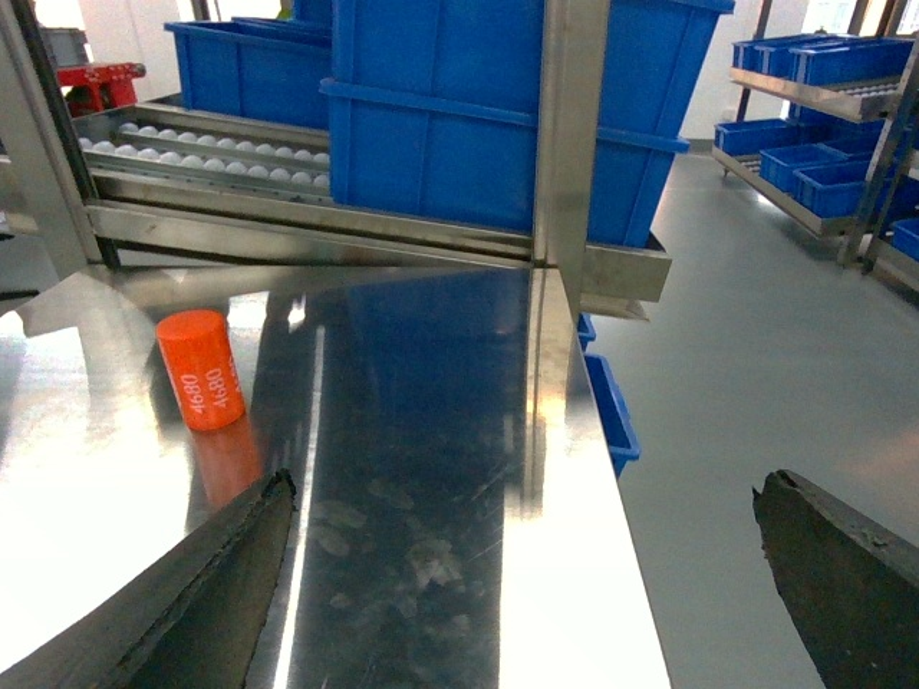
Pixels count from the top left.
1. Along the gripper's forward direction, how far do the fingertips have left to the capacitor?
27.9 cm
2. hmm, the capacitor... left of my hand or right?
left
